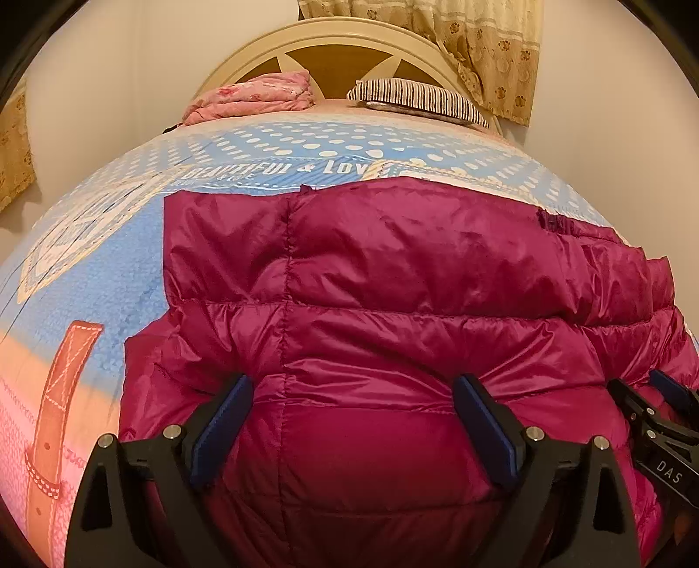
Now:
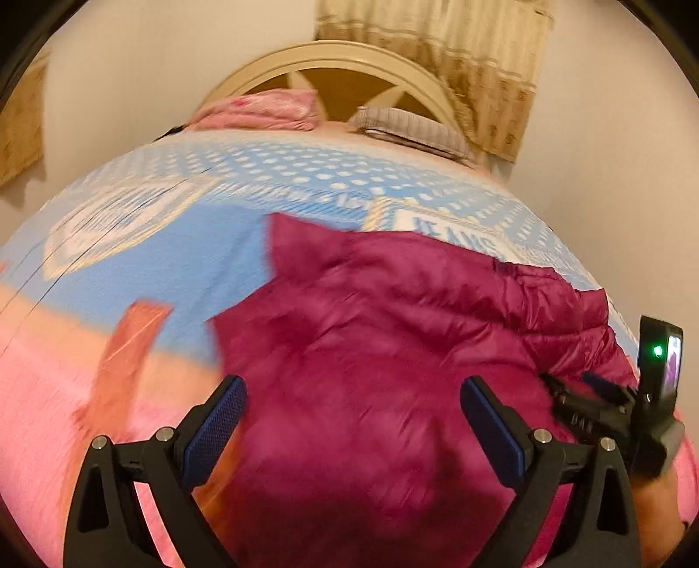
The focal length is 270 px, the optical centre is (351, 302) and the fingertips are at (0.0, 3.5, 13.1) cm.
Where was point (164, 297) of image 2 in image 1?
[99, 314]
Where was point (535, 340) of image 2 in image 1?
[606, 332]
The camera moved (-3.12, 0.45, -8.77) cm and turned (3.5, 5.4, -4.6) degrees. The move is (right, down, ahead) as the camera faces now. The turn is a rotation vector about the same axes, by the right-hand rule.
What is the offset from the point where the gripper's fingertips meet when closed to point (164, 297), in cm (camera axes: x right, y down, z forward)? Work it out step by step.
Match in image 1: (99, 314)
Lens distortion: too large to triangulate
Depth by eye: about 20.7 cm
Right of the camera: about -17.3 cm
Down from the camera: about -0.5 cm
Offset = (right, down, depth) - fingertips = (-17.3, -0.5, 20.7) - (0.0, 3.5, 13.1) = (-17.3, -4.0, 7.6) cm
Between the fingers? no
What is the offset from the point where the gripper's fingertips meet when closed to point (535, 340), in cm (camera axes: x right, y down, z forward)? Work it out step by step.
Match in image 1: (606, 332)
Lens distortion: too large to triangulate
Depth by eye: about 19.5 cm
Right of the camera: about 16.3 cm
Down from the camera: about 3.4 cm
Offset = (right, down, depth) - fingertips = (16.3, 3.4, 19.5) - (0.0, 3.5, 13.1) = (16.3, -0.1, 6.4) cm
Between the fingers? no
